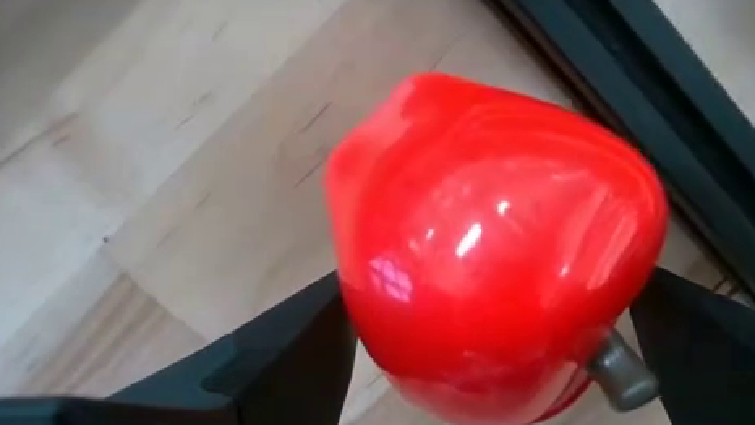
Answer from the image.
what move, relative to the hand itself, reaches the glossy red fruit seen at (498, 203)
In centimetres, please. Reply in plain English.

The fingertips will meet the glossy red fruit after a gripper-frame move of 0.4cm to the left, 2.8cm up and 2.3cm back.

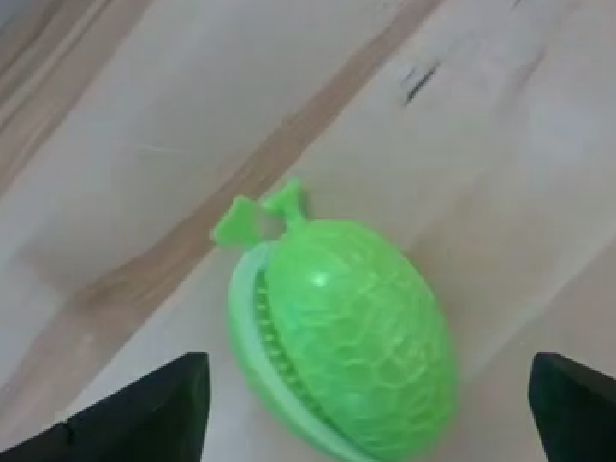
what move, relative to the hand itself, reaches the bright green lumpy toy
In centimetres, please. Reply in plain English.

The fingertips will meet the bright green lumpy toy after a gripper-frame move of 0.9cm to the left, 0.1cm up and 2.7cm forward.

